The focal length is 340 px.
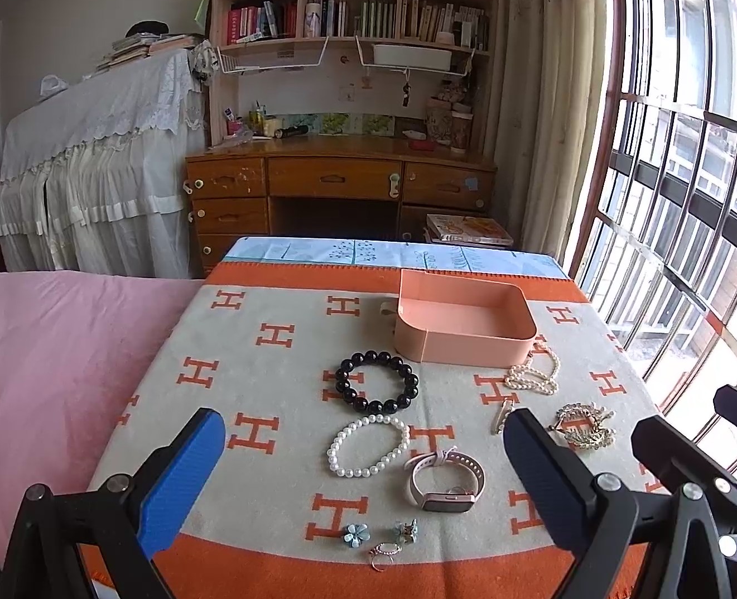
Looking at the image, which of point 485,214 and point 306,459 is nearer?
point 306,459

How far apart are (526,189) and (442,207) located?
0.34m

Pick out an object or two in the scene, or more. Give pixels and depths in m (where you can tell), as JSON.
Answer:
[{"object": "ring", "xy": [382, 549]}, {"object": "silver brooch", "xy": [585, 434], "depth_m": 0.308}, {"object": "white pearl bracelet", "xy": [369, 445]}, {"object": "pink watch", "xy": [446, 479], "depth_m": 0.277}, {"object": "pearl necklace", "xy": [533, 377]}, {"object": "pink tray", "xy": [519, 317], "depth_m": 0.449}]

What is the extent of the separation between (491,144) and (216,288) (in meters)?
1.14

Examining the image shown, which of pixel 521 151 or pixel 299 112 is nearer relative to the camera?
pixel 521 151

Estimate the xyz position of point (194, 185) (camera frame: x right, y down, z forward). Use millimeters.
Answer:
(-694, -460, 1199)

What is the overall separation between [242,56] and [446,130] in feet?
3.49

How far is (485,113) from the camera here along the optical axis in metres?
1.22

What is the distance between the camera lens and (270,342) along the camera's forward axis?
421 millimetres

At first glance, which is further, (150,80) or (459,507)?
(150,80)

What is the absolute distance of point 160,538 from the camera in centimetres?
5.7

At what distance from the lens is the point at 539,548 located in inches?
8.31

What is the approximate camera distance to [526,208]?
36.67 inches

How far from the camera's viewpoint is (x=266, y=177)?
1195 millimetres

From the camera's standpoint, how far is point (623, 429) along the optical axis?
30.9cm

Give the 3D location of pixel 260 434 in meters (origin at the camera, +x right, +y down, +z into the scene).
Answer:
(-0.107, 0.132, 0.310)

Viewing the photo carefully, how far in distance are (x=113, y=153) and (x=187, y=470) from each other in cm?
158.2

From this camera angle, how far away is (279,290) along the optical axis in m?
0.52
